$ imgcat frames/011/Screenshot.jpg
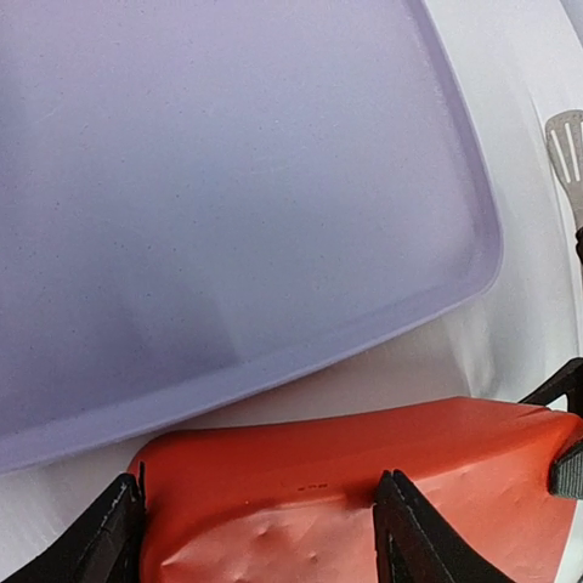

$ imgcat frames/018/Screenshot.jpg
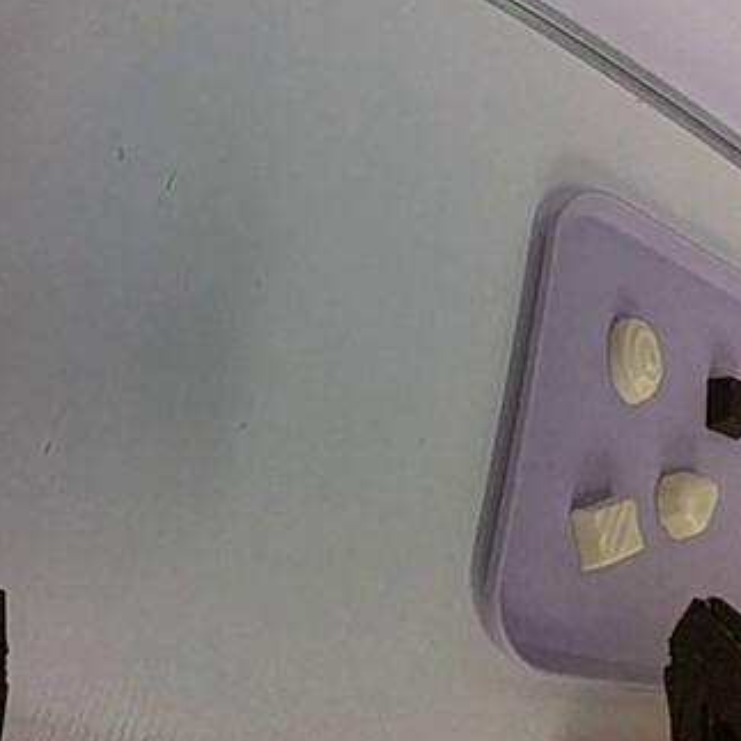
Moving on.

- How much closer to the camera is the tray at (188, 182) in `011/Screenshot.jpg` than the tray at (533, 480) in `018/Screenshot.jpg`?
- 179 mm
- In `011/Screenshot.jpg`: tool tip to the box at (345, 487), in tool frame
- 20 mm right / 6 mm up / 2 mm back
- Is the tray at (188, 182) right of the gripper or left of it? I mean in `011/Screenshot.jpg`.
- left
